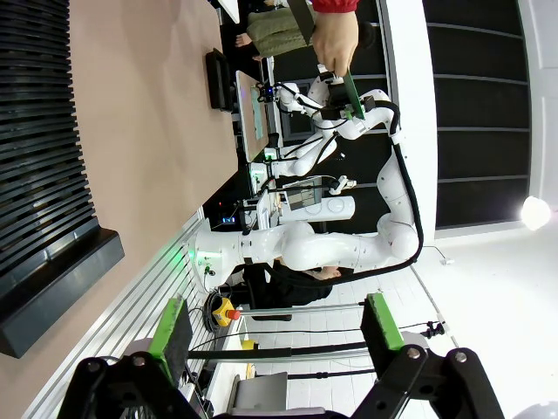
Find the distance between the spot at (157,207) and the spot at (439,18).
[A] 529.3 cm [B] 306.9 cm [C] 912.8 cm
A
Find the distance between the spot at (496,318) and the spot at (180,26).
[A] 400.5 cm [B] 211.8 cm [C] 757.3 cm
A
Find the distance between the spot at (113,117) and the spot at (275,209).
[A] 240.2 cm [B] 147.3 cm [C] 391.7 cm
A
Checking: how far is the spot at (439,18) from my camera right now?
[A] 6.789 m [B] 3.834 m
B
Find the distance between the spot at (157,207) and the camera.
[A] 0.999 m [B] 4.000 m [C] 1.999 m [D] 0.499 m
D
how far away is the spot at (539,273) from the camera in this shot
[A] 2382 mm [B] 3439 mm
B
